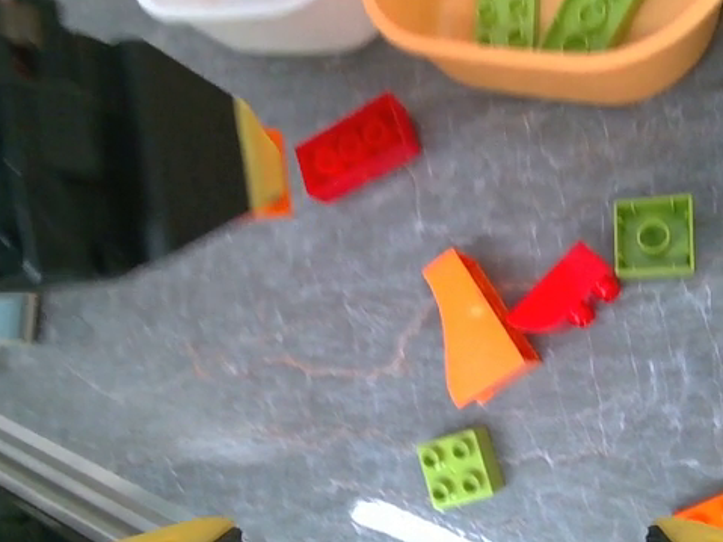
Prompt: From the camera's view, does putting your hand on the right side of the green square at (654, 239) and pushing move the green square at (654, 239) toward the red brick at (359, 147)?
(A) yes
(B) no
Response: A

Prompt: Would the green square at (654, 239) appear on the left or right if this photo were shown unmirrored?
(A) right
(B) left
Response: A

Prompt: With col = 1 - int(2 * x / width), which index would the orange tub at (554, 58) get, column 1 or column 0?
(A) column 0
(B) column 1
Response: A

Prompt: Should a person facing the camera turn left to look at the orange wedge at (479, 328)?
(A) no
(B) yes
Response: B

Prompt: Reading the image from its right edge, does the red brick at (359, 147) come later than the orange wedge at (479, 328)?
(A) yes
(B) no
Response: A

